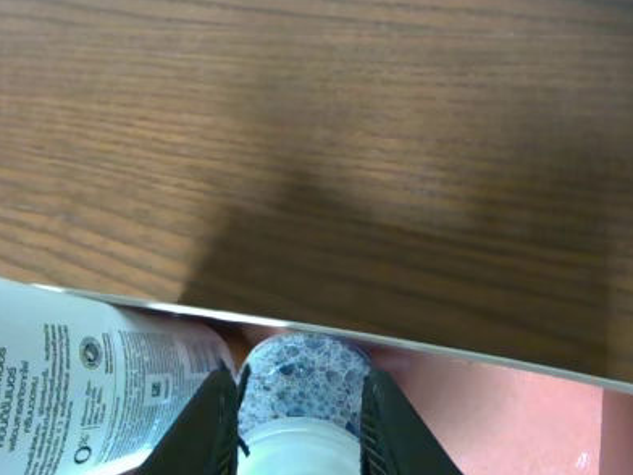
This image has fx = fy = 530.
Tell me the distance between the spot at pixel (225, 67) and the spot at pixel (283, 128). Answer in centimeters.
Answer: about 5.3 centimeters
Tell me the distance between the spot at pixel (71, 54) and the spot at pixel (624, 416). Answer in centimeters.
Answer: about 33.8 centimeters
Tell me the distance between the spot at pixel (360, 126) and the spot at pixel (459, 349). Answer in centimeters.
Answer: about 11.0 centimeters
